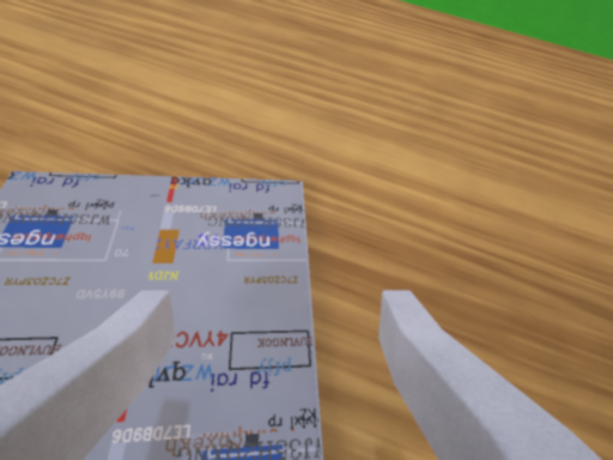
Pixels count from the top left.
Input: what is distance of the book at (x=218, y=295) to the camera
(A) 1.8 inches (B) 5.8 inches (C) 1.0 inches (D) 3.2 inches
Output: B
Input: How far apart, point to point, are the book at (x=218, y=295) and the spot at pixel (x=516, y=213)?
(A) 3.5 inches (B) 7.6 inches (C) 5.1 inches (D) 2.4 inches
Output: B
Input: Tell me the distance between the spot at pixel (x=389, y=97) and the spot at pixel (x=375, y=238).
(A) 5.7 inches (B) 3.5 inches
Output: A
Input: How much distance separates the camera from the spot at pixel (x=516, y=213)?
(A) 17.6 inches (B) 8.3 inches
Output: B
